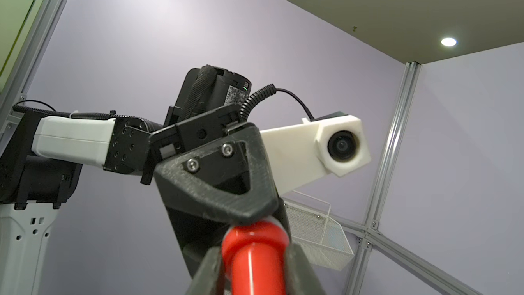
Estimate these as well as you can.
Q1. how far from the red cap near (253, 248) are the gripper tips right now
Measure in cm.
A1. Approx. 0.8 cm.

